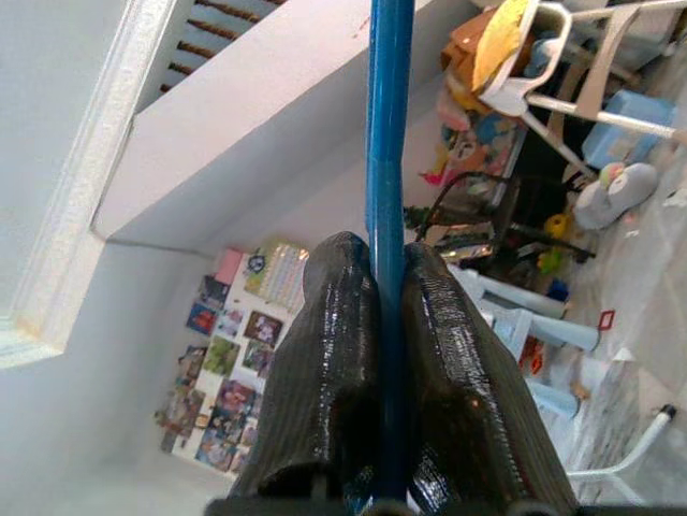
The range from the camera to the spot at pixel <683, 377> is 1.096 m.
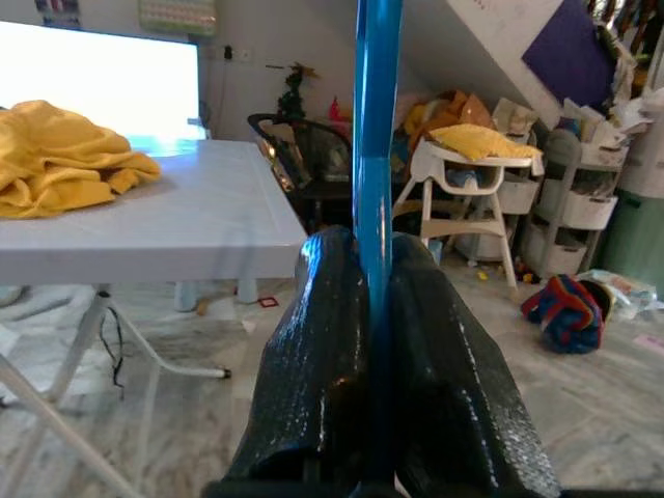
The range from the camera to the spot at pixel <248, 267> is 0.482 m.
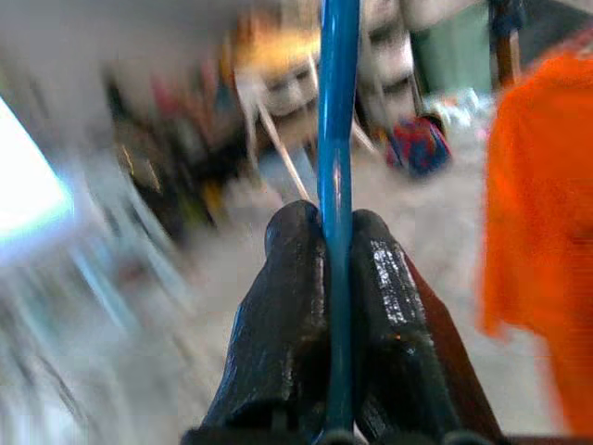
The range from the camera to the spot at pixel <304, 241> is 0.075 m.
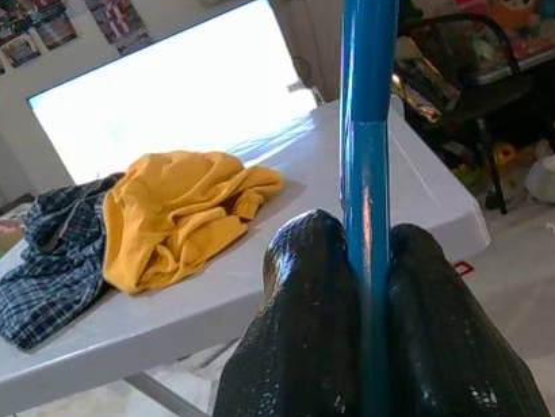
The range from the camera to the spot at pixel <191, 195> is 0.650 m.
